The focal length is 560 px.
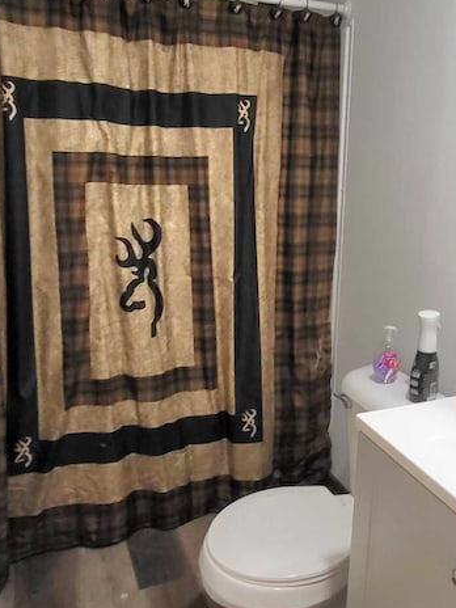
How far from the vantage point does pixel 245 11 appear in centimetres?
184

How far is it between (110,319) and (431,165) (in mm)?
1163

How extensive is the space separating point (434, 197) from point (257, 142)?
696 mm

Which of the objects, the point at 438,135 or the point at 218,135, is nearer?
the point at 438,135

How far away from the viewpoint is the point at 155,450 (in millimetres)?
2107

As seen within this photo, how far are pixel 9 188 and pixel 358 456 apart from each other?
4.25 ft

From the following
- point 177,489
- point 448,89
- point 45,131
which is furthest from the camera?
point 177,489

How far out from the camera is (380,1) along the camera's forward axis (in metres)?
1.71

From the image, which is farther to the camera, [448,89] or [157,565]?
[157,565]

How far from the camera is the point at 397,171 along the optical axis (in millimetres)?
1705

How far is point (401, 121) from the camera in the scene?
5.46 ft

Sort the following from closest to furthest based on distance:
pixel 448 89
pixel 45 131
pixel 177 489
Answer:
pixel 448 89 < pixel 45 131 < pixel 177 489

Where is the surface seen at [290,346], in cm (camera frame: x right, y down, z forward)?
(25, 16, 217)

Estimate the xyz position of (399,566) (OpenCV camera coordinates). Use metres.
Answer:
(0.33, 0.50, 1.05)

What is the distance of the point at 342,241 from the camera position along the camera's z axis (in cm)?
209

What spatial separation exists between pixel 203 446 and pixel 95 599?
59cm

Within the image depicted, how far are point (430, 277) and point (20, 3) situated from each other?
1.44 meters

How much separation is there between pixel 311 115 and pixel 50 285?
1072 mm

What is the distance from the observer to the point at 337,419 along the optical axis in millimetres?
2229

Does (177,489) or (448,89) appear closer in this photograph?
(448,89)

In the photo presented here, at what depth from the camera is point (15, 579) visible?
6.52ft

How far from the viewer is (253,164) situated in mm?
1959

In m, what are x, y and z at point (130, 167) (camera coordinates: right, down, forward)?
(-0.31, -0.46, 1.87)
